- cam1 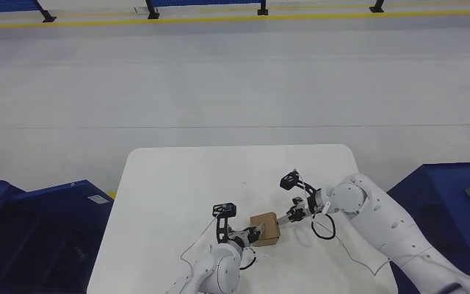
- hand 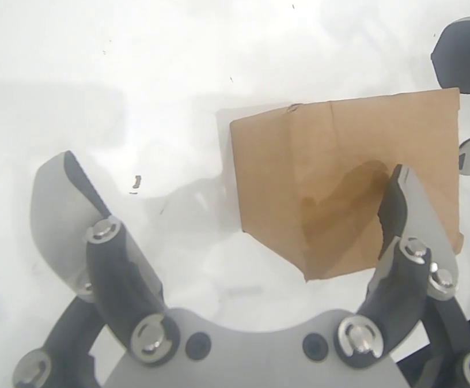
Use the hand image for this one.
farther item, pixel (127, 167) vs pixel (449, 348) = pixel (127, 167)
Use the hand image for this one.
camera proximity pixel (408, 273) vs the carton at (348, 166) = pixel (408, 273)
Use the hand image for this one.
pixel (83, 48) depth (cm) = 14.8
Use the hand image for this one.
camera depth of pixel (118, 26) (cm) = 15.1
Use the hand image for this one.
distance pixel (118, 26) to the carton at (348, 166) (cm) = 14.9
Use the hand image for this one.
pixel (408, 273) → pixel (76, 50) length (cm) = 18.4
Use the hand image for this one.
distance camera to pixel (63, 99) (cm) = 15.0
